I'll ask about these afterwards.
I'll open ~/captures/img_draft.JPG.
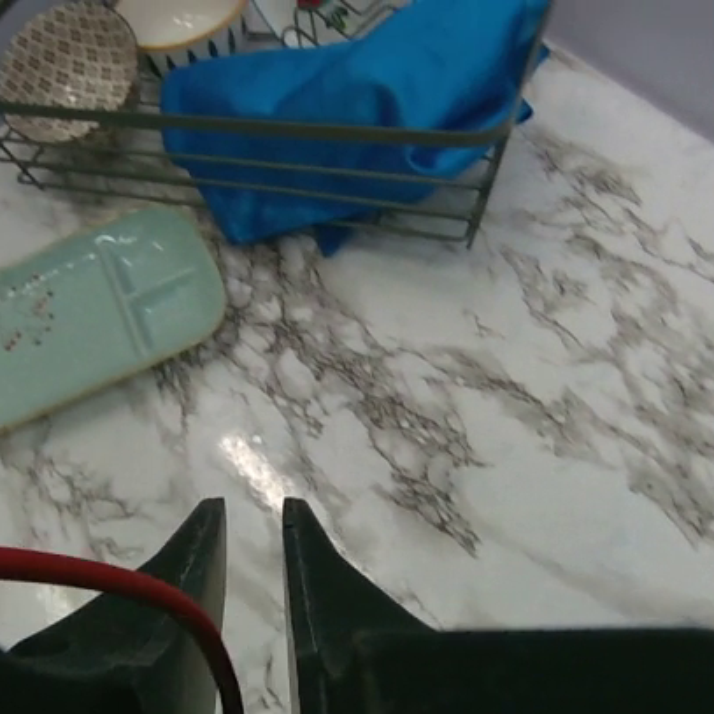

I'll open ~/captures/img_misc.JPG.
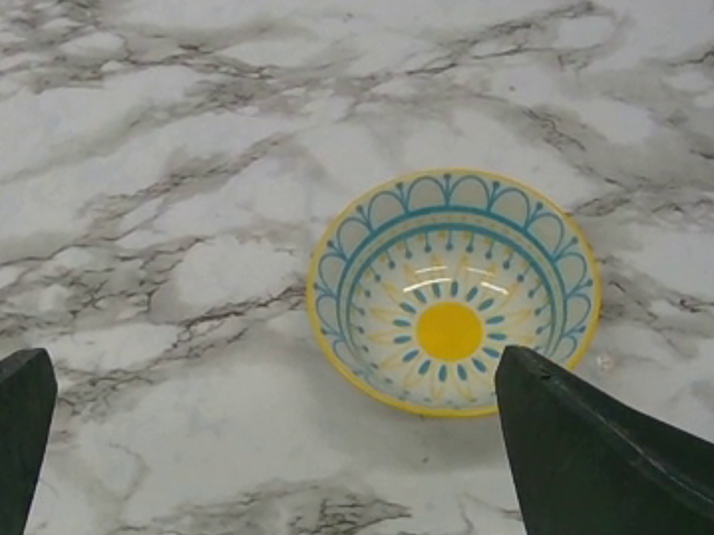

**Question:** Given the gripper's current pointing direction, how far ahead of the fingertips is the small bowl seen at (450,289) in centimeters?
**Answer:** 15.7

